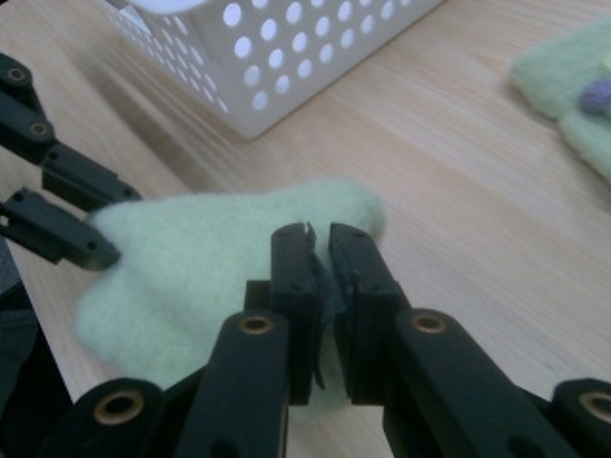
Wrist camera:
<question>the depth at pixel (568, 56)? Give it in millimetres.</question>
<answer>193</answer>
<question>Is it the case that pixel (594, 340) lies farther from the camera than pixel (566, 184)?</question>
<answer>no</answer>
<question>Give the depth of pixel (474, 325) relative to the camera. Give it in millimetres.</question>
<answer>154</answer>
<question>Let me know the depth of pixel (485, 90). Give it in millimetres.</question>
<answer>213</answer>
